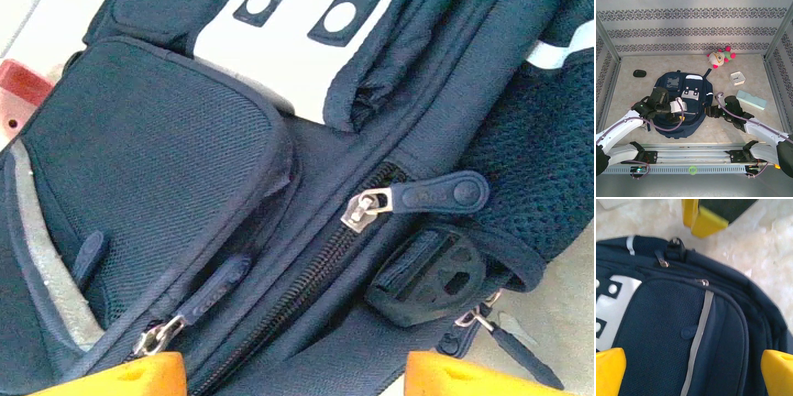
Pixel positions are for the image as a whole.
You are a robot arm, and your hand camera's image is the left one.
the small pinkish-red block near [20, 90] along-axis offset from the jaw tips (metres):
0.346
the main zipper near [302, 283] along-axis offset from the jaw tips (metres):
0.049
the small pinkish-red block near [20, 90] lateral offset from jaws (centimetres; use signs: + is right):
-25.6
